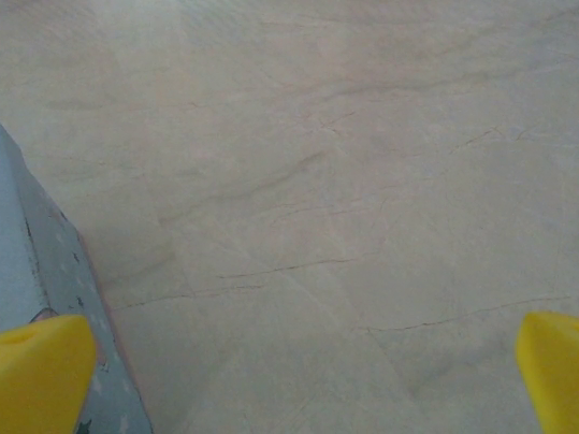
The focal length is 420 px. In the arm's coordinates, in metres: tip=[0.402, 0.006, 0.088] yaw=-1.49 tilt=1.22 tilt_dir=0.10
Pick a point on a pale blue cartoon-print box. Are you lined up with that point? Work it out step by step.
Pale blue cartoon-print box: pixel (24, 264)
Going straight down, the gripper lands at: (315, 427)
Error right in the image ≈ -0.075 m
Error up in the image ≈ 0.022 m
Image right, in the arm's axes = (cos(yaw), sin(yaw)) = (cos(-1.49), sin(-1.49)) = (0.081, -0.997)
Image up, in the arm's axes = (-sin(yaw), cos(yaw)) = (0.997, 0.081)
Move = error right × image right + error up × image up = -0.075 × (0.081, -0.997) + 0.022 × (0.997, 0.081) = (0.016, 0.077) m
Goal = tip + move = (0.402, 0.006) + (0.016, 0.077) = (0.418, 0.083) m
Length of the move = √(0.016² + 0.077²) = 0.079 m
Lined up (within 0.02 m)? 0.079 ≥ 0.02, so no
